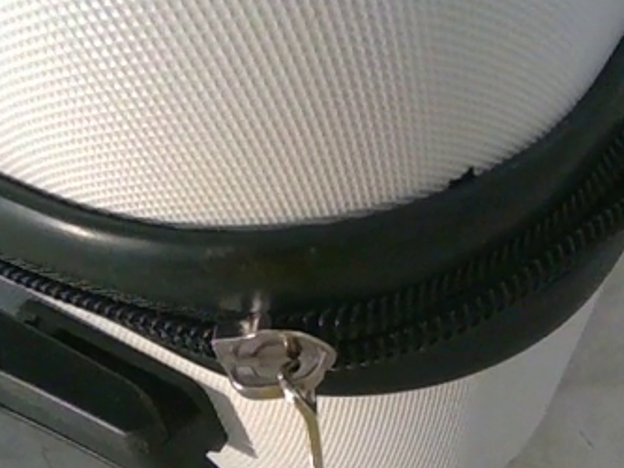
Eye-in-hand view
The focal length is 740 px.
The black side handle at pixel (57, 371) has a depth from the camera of 0.108 m.
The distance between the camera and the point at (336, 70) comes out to 0.075 m.
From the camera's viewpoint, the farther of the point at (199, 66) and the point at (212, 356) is the point at (212, 356).
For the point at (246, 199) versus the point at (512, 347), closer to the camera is the point at (246, 199).
